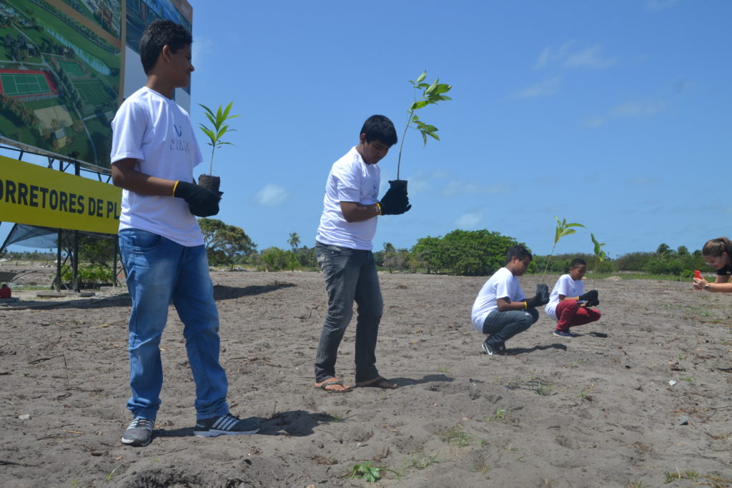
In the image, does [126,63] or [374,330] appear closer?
[374,330]

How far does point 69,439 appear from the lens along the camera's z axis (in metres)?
2.86

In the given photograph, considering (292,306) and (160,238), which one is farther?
(292,306)

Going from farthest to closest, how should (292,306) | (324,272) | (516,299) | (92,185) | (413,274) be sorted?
(413,274), (92,185), (292,306), (516,299), (324,272)

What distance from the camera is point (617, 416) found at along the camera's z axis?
380 cm

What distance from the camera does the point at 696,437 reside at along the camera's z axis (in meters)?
3.52

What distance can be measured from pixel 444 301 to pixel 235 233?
2069 centimetres

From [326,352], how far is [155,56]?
219cm

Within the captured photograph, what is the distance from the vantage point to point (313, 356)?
17.8 ft

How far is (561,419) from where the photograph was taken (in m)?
3.52

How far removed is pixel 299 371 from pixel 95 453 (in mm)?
2171

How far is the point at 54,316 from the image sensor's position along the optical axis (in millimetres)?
8188

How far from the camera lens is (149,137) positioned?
9.25 ft

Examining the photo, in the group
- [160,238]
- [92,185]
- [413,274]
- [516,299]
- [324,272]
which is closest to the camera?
[160,238]

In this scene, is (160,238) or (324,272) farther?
(324,272)

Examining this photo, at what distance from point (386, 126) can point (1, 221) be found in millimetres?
8353

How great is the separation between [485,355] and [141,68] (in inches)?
493

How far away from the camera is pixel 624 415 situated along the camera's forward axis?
3842mm

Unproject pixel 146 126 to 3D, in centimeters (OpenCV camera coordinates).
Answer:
(-110, -59, 281)

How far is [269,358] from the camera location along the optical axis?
526 cm

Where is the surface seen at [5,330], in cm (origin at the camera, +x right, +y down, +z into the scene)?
(-440, 106, 682)

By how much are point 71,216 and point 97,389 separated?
841 centimetres

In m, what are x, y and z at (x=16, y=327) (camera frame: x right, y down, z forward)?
(-4.40, 1.05, 7.03)
